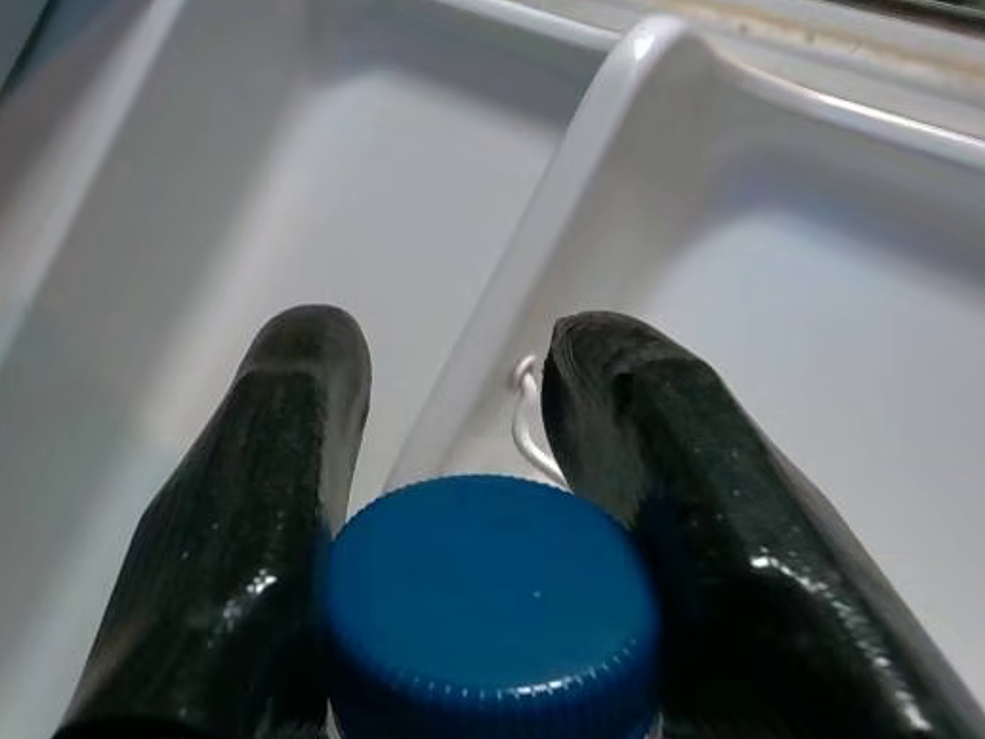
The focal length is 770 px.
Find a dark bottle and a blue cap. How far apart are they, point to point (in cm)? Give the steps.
Dark bottle: pixel (231, 610), depth ≈ 5.4 cm
Blue cap: pixel (495, 613), depth ≈ 6.0 cm
Offset in the image plane ≈ 1.9 cm
Depth offset = 6.0 - 5.4 = 0.6 cm
Distance = sqrt(offset in the image plane^2 + depth offset^2) = sqrt(1.9^2 + 0.6^2) = 2.0 cm
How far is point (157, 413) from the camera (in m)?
0.268
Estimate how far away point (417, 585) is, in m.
0.062
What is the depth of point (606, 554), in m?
0.064
